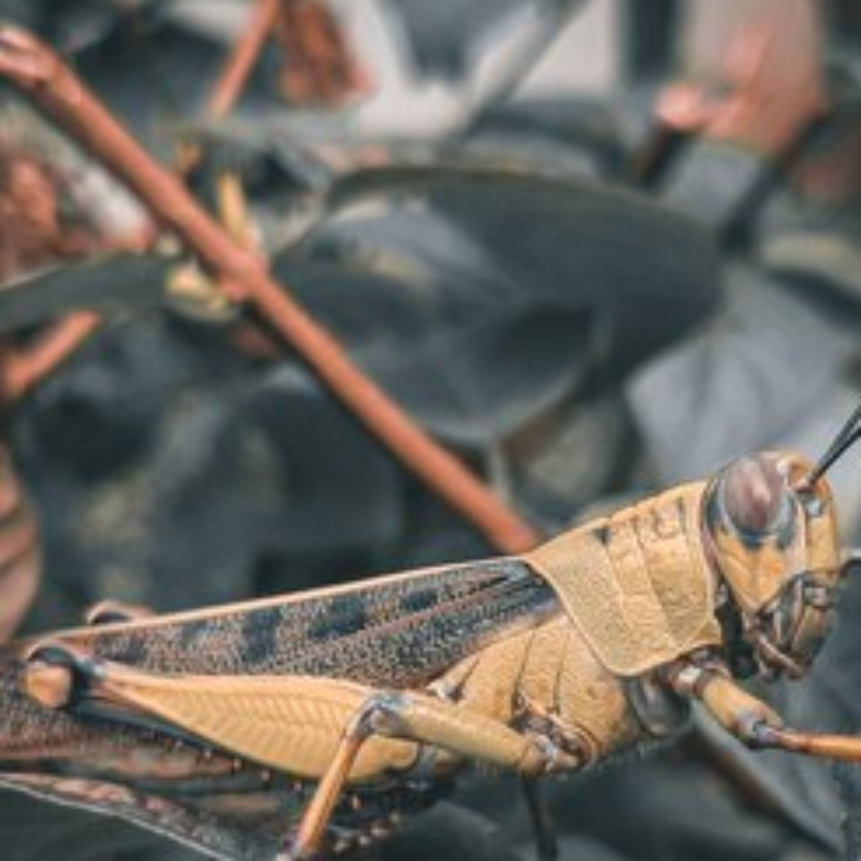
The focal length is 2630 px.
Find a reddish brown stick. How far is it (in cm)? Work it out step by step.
Position in the image: (246, 281)
Endpoints: (1, 36), (526, 547)
Span in pixels = sqrt((526 - 1)^2 + (547 - 36)^2) = 733 px
Physical span ≈ 5.0 cm
Depth = focal length * physical span / span in pixels = 2630 * 5.0 / 733 = 17.9 cm
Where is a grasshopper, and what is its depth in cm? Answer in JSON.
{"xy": [460, 663], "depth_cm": 18.3}
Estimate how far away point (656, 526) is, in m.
0.178
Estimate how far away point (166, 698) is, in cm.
18.0
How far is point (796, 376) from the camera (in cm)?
21.9
